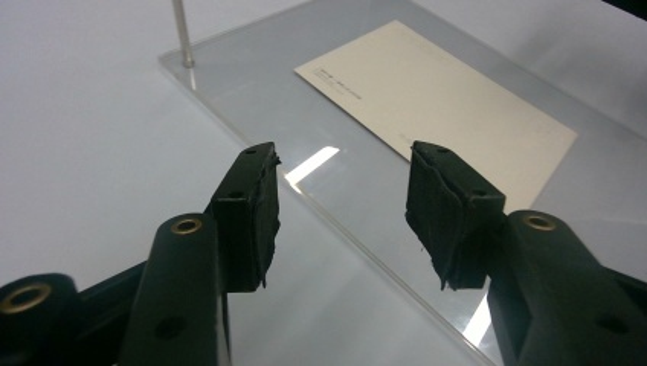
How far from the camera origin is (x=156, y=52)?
0.24 meters

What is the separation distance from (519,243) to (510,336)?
0.02 meters

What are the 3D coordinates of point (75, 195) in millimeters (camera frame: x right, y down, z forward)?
(-124, 7, 165)

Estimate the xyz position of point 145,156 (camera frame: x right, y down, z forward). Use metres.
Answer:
(-0.099, -0.015, 0.185)

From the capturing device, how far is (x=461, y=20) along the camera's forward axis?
0.33 meters

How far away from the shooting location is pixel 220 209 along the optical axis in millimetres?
78

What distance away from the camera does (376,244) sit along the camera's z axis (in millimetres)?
176

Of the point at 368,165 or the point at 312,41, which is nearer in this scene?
the point at 368,165

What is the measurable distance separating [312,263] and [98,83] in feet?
0.59

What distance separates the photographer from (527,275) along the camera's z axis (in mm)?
62

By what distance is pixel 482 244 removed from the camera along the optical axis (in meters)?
0.08

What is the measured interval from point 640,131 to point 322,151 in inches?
10.76

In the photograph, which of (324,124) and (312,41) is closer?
(324,124)

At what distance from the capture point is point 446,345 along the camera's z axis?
0.15 meters

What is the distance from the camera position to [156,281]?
6.0 cm

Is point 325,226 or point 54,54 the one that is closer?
point 325,226

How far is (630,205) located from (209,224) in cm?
28.0

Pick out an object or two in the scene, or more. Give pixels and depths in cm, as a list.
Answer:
- card (441, 107): 25.0 cm
